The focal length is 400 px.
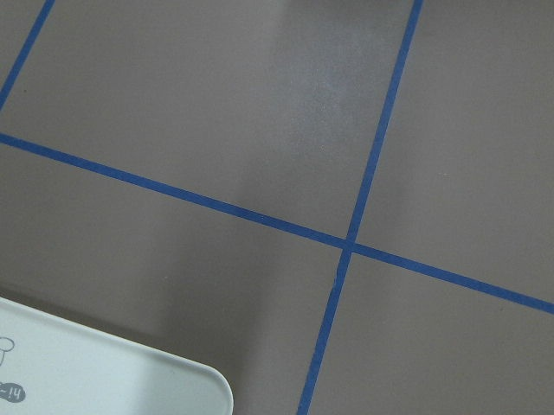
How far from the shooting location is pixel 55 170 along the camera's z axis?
16.45 inches

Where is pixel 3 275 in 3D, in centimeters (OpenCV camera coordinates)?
(-27.4, 6.9, 39.7)

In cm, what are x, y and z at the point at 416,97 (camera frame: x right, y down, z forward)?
(15.4, -12.0, 44.0)

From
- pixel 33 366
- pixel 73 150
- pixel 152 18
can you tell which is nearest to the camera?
pixel 33 366

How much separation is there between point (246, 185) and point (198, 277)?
0.106 m

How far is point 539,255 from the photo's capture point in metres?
0.410

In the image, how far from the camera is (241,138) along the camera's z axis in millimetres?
428

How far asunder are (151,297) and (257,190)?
15.1 centimetres

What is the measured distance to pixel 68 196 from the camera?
0.413 meters

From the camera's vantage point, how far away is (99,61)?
0.441 m

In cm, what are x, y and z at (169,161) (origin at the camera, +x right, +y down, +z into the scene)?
(-11.4, -4.7, 42.2)

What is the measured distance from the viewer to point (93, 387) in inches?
14.81

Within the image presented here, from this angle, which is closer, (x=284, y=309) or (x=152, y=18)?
(x=284, y=309)

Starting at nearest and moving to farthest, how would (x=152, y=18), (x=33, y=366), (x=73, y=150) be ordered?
(x=33, y=366), (x=73, y=150), (x=152, y=18)

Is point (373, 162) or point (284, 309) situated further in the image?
point (373, 162)

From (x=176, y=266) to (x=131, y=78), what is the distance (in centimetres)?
21.3

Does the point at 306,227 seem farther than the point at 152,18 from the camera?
No

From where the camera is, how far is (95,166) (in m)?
0.419

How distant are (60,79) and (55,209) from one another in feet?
0.476

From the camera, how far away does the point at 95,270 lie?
400 millimetres

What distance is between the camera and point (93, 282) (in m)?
0.397

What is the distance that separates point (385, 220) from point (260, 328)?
0.552ft

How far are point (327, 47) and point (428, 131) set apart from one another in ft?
0.478
